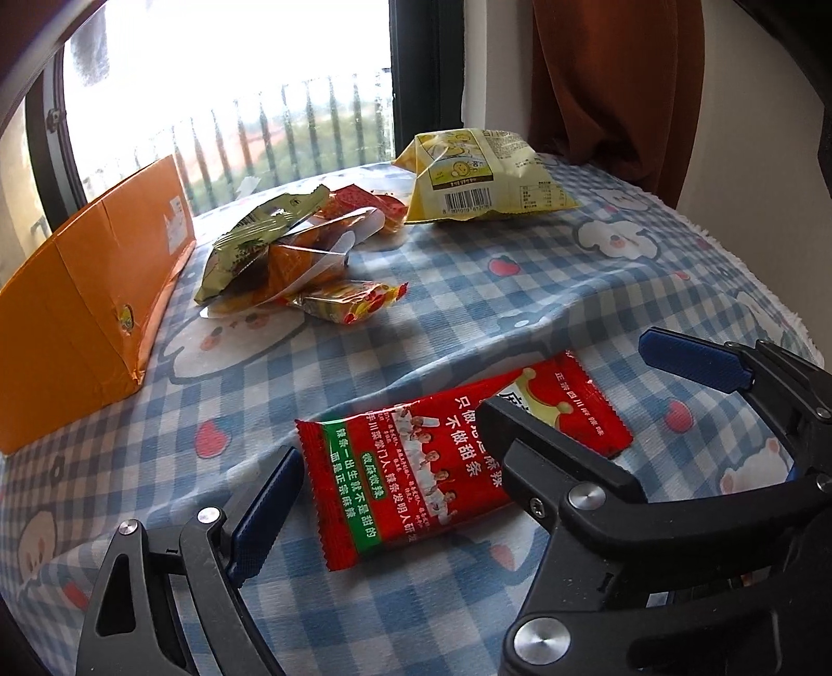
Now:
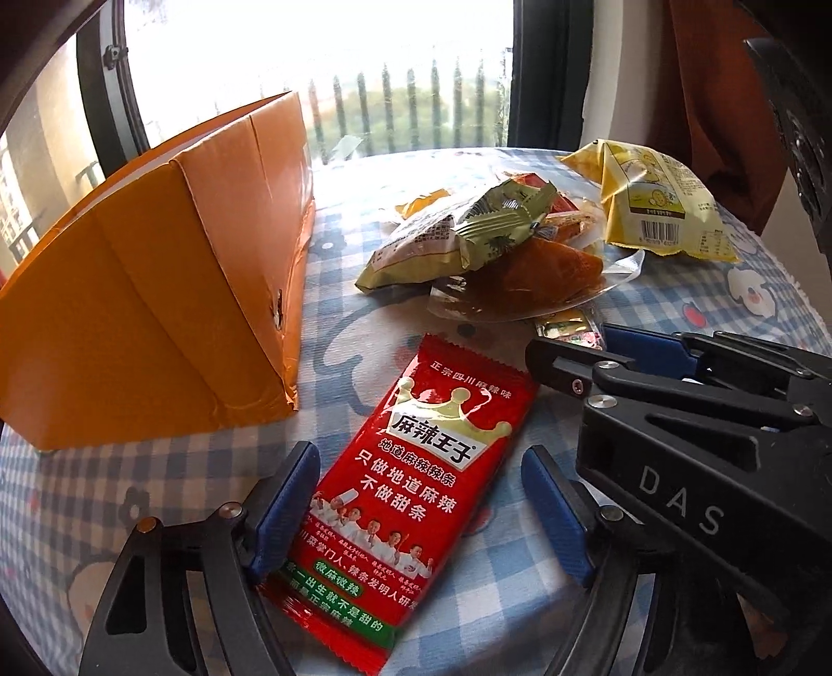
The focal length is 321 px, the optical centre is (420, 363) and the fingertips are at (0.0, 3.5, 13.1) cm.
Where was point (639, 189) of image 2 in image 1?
[440, 166]
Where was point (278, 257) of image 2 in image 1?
[133, 285]
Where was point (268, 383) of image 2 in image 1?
[115, 363]
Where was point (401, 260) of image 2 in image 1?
[207, 275]
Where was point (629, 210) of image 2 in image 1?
[431, 188]
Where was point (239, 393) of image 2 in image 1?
[104, 372]
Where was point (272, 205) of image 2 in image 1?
[123, 251]
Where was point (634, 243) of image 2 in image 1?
[436, 216]
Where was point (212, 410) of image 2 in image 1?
[94, 388]
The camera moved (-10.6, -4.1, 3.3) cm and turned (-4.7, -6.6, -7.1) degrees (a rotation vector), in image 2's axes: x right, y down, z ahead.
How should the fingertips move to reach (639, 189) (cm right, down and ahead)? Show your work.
Same point in image 1: (440, 166)
Lens distortion: too large to triangulate
Depth by eye ≈ 17.6 cm
Right of the camera ≈ 16.8 cm
Down from the camera ≈ -13.4 cm
From the fingertips = (right, down, depth) - fingertips = (16.8, -13.4, 17.6) - (0.0, 3.5, 13.1) = (16.8, -16.9, 4.5) cm
Between the fingers? no
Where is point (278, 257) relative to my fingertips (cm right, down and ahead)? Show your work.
Same point in image 1: (133, 285)
Lens distortion: too large to triangulate
Depth by eye ≈ 12.5 cm
Right of the camera ≈ -6.2 cm
Down from the camera ≈ -4.6 cm
From the fingertips = (right, down, depth) - fingertips = (-6.2, -4.6, 12.5) - (0.0, 3.5, 13.1) = (-6.2, -8.1, -0.6) cm
Between the fingers? no
